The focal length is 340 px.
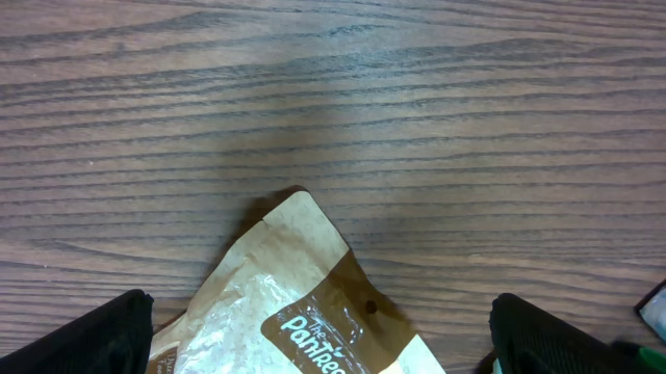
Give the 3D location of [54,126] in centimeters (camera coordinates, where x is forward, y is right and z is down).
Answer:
(16.5, -13.6, -2.9)

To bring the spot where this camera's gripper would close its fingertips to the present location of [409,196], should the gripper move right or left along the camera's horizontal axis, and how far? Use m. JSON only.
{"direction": "right", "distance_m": 0.043}

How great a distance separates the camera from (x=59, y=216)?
0.575 ft

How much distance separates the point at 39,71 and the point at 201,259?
120 millimetres

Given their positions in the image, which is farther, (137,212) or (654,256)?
(654,256)

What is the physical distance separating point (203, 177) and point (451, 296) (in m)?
0.155

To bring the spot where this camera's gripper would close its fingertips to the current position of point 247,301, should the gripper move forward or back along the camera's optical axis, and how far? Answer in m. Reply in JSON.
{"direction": "forward", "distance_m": 0.067}

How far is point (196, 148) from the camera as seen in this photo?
171mm

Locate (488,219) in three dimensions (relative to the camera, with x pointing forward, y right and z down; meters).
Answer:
(0.189, 0.089, 0.019)

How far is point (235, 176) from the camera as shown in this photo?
0.176 meters

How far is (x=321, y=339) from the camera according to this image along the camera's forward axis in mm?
176

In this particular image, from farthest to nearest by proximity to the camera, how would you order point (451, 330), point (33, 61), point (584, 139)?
1. point (451, 330)
2. point (584, 139)
3. point (33, 61)

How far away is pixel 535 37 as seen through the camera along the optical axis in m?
0.168

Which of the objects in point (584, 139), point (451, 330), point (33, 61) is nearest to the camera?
point (33, 61)

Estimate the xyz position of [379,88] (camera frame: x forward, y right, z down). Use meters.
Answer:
(0.170, 0.025, -0.049)

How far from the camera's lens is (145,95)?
16.4cm

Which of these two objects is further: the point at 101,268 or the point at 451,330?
the point at 451,330

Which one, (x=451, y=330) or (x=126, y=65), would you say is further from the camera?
(x=451, y=330)

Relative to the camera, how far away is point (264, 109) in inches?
6.66

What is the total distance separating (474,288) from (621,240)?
91 millimetres

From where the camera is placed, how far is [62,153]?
0.168 m

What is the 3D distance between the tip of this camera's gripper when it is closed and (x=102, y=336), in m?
0.054

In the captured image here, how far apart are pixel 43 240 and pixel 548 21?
285mm

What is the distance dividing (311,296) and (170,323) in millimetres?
88

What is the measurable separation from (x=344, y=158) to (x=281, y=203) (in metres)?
0.041

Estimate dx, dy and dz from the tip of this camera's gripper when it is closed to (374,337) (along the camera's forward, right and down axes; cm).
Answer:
(8.9, 2.4, 4.8)

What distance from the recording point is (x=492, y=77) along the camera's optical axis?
0.563 ft
